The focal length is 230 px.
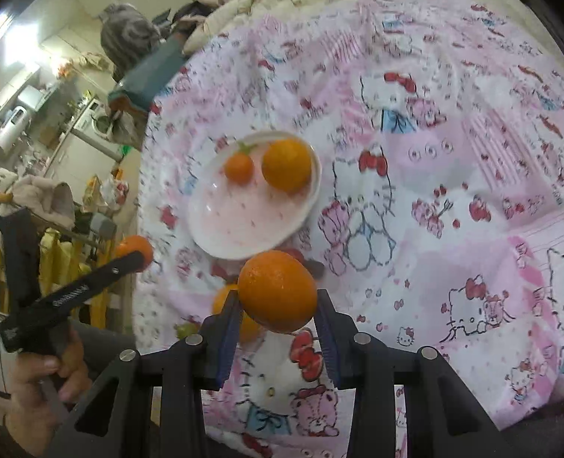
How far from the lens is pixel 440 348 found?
0.146 metres

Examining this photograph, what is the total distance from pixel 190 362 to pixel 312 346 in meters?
0.158

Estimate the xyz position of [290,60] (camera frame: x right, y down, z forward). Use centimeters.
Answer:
(1.9, -36.7, 40.2)

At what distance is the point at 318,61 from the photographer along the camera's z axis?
0.341m

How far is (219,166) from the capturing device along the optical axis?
1.134 feet

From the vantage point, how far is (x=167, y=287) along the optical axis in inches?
11.91

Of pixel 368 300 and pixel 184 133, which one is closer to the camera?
pixel 368 300

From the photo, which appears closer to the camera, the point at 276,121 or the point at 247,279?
the point at 247,279

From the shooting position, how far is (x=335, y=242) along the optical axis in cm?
23.6

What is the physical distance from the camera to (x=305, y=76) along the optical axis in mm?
355

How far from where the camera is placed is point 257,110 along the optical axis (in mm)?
370

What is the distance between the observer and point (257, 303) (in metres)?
0.099

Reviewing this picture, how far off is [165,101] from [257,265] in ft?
1.867

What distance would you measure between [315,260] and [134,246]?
19.3 cm

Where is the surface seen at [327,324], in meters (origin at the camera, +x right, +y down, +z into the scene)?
(0.019, 0.039, 0.087)

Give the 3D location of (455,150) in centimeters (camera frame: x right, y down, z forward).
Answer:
(19.8, -9.2, 19.7)

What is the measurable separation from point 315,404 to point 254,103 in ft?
1.499

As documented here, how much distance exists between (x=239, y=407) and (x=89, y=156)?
281.6 centimetres

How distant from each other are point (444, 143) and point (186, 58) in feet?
2.875

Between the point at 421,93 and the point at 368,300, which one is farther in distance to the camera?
the point at 421,93

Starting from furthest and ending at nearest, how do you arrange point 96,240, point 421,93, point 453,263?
point 96,240, point 421,93, point 453,263

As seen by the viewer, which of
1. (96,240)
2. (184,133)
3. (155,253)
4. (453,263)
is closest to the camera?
(453,263)

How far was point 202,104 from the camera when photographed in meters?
0.444
